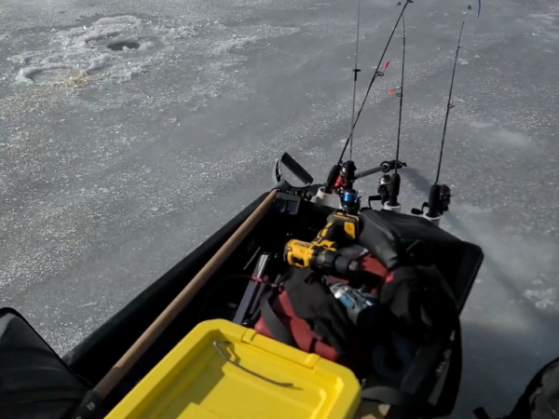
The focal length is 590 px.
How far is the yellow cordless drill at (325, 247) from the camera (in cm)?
151.7
